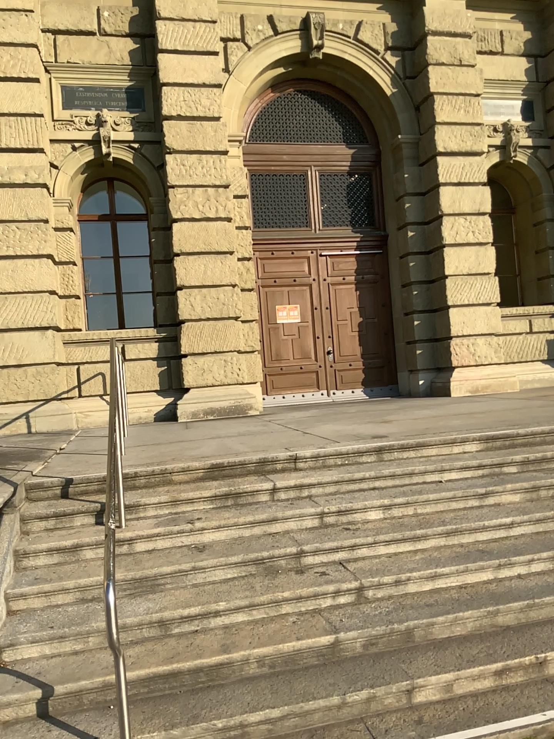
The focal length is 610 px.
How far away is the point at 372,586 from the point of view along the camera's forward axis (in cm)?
349

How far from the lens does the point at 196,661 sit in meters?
2.97

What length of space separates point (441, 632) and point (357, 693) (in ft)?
2.05

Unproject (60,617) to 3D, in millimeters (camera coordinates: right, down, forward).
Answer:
(-1138, 1355, 3229)

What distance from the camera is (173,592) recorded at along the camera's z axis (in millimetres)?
3373

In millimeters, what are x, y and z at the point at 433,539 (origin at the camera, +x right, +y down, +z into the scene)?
(1011, 1147, 3928)

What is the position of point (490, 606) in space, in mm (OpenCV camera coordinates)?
(1196, 1363, 3400)

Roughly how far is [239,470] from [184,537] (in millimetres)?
776

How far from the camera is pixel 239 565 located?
11.8 feet

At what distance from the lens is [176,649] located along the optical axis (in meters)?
3.03

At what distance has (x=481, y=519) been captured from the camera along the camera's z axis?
13.7 ft

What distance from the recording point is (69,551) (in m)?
3.68

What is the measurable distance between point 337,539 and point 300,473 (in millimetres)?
755

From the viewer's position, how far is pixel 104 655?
9.88 feet

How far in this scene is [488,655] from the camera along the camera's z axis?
3.07 metres

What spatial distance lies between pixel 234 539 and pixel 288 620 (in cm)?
73
